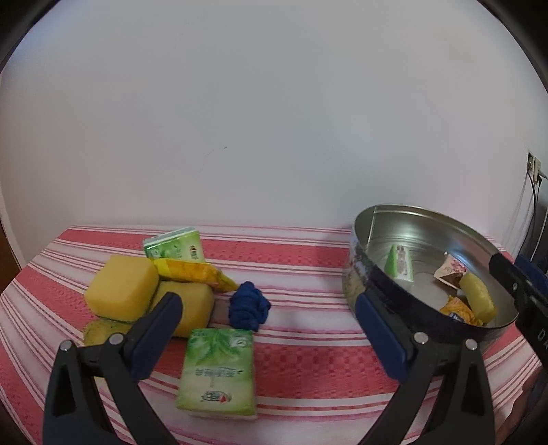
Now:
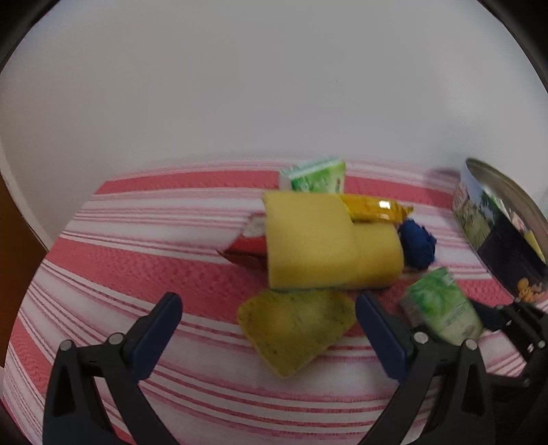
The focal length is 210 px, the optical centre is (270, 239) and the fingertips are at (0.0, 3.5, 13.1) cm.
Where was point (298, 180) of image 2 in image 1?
[150, 248]
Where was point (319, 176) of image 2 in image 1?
[169, 244]
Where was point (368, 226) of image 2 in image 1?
[183, 284]
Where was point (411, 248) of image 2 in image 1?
[234, 310]
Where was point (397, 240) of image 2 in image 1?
[206, 299]
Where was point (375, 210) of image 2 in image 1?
[188, 271]
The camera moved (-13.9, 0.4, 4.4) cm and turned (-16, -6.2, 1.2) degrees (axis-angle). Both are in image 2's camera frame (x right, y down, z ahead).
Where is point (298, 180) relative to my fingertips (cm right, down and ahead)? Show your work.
Match in image 1: (150, 248)
Lens distortion: too large to triangulate
Depth ≈ 18.7 cm
Right of the camera ≈ 2.6 cm
Down from the camera ≈ -5.5 cm
From the fingertips = (right, down, depth) - fingertips = (2.6, -5.5, 18.7) - (0.0, 3.5, 13.1) = (2.6, -9.0, 5.6) cm
Between the fingers? no
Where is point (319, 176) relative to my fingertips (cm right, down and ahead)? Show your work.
Match in image 1: (169, 244)
Lens distortion: too large to triangulate
Depth ≈ 19.3 cm
Right of the camera ≈ 4.7 cm
Down from the camera ≈ -6.2 cm
From the fingertips = (right, down, depth) - fingertips = (4.7, -6.2, 19.3) - (0.0, 3.5, 13.1) = (4.7, -9.7, 6.2) cm
Between the fingers? no
